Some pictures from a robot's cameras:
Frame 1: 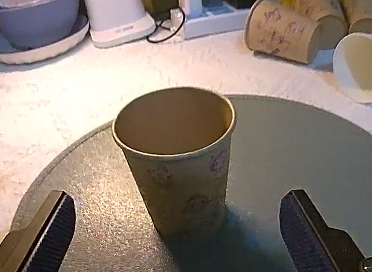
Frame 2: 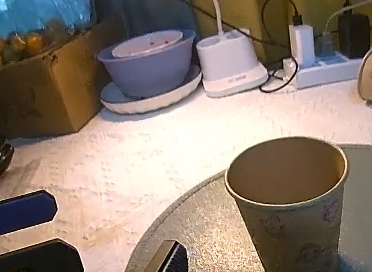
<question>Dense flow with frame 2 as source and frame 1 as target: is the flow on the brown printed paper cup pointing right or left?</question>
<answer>Left</answer>
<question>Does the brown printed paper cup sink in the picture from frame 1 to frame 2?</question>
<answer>Yes</answer>
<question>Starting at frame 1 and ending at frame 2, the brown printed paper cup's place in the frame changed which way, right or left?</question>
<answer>Right</answer>
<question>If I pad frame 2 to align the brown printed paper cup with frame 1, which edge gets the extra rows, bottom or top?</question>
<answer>Bottom</answer>
